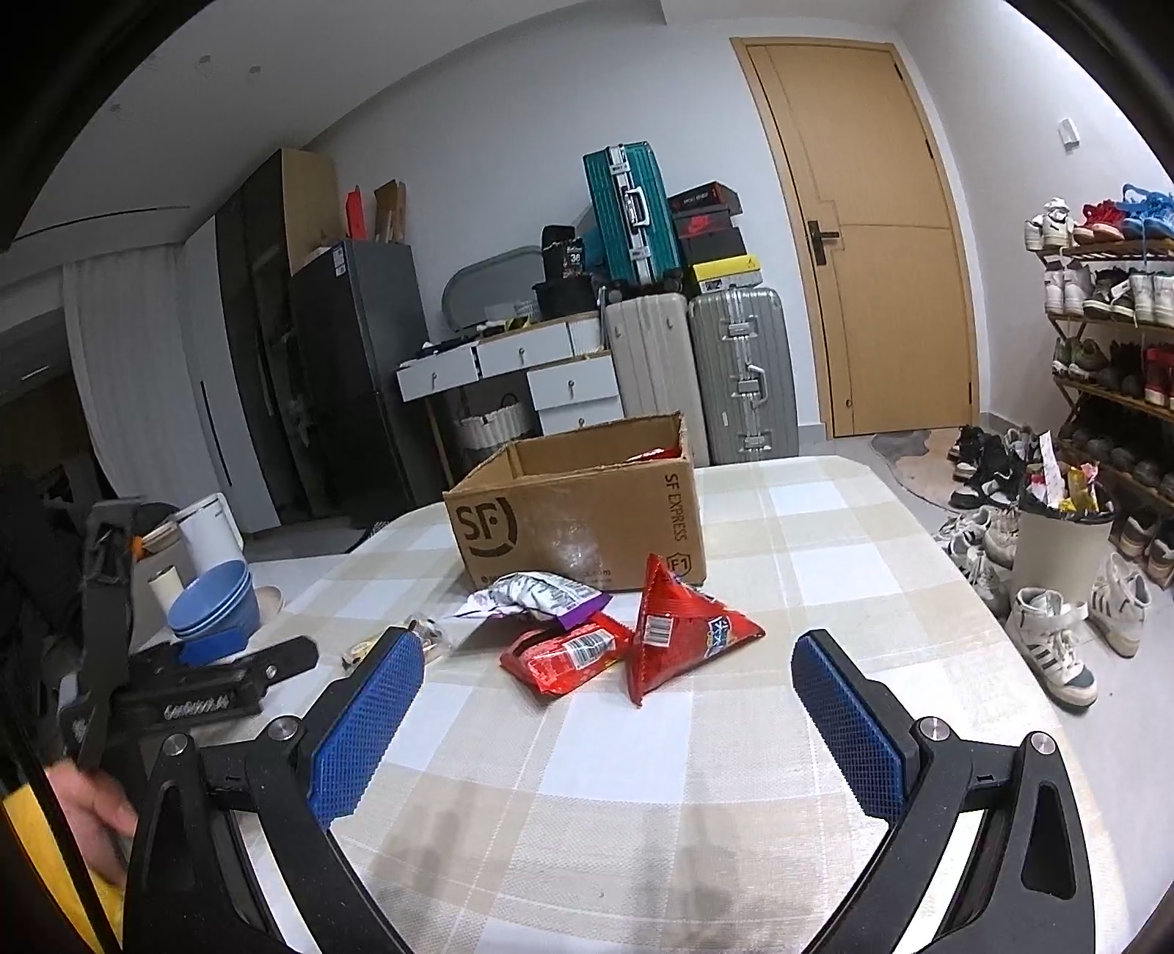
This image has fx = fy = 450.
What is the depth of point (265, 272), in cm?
193.0
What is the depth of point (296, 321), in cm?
196.2
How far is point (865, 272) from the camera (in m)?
1.817
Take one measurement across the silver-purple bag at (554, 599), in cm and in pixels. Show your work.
True size ~ 10.3 cm
Edge pixels: (475, 592), (605, 605)
Apparent size = sqrt((605 - 475)**2 + (605 - 592)**2) = 131 px
